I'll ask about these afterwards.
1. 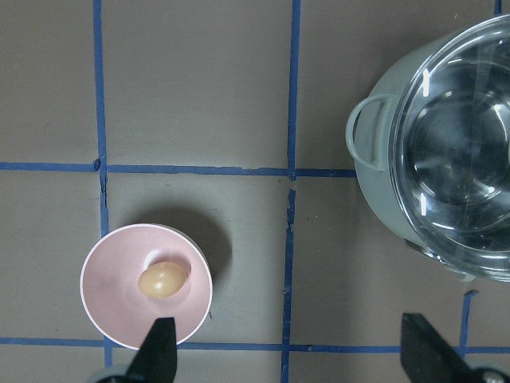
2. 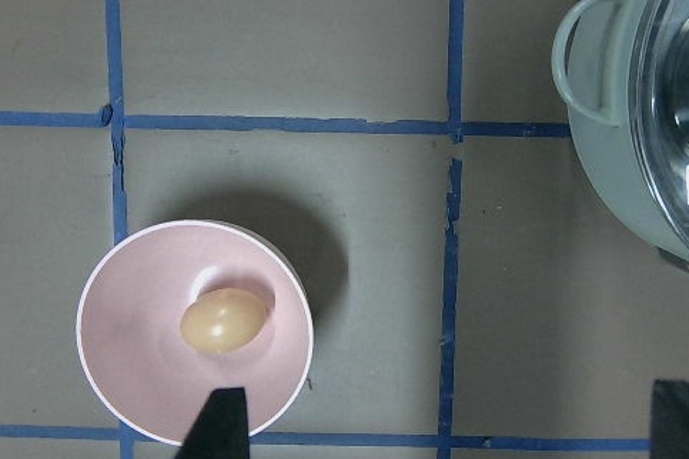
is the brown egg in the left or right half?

Left.

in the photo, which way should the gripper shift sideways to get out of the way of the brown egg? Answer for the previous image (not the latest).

Right.

